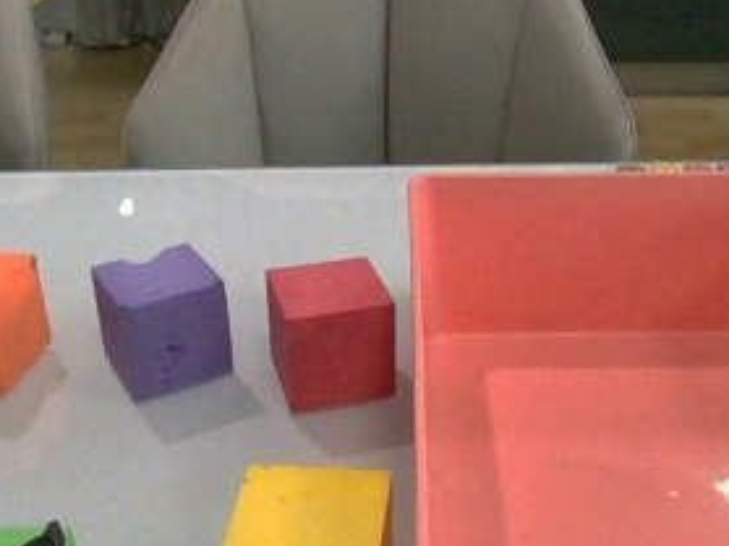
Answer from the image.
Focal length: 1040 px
- Compute the depth of the spot at column 137, row 495 in camera coordinates.
(A) 51 centimeters
(B) 30 centimeters
- A
- camera distance: the spot at column 299, row 64 less than the spot at column 510, row 526?
(A) No
(B) Yes
- A
- Give me the range from the camera to the spot at column 317, row 448.
(A) 214 centimeters
(B) 54 centimeters
(C) 86 centimeters
(D) 135 centimeters
- B
- How much distance separates the camera from the spot at column 502, row 37?
(A) 103 centimeters
(B) 70 centimeters
- A
